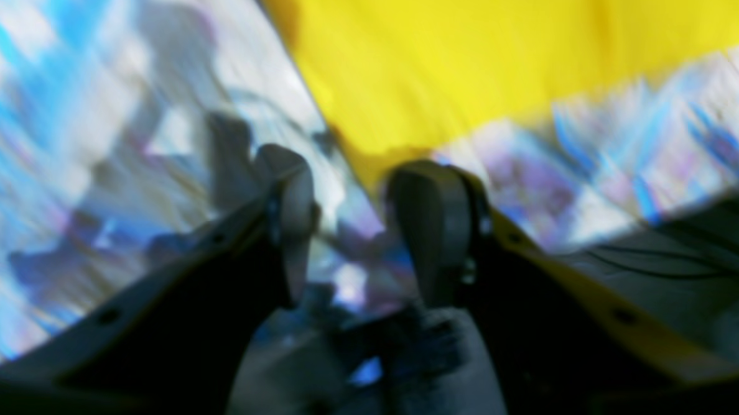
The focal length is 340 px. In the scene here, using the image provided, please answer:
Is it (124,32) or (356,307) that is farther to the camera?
(356,307)

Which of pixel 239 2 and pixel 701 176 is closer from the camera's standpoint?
pixel 239 2

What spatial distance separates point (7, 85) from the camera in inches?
3.52

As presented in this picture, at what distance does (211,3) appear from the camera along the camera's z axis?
3.53 inches

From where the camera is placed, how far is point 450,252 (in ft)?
0.273

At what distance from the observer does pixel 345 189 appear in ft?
0.373

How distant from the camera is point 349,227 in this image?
119 mm

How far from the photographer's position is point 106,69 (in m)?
0.092

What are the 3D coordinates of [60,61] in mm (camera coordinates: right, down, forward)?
(-82, -39, 89)

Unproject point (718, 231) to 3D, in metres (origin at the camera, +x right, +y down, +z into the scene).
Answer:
(0.228, 0.016, 0.212)

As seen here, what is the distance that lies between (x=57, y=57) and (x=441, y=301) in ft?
0.397

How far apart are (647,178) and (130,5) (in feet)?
0.595

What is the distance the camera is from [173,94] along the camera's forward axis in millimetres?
96

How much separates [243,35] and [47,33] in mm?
49

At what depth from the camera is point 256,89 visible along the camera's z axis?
0.324 ft

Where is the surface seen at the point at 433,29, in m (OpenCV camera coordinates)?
(0.019, -0.053, 0.099)

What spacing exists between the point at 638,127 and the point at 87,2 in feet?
0.577

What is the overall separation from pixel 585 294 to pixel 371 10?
89mm

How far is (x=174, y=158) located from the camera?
103 mm
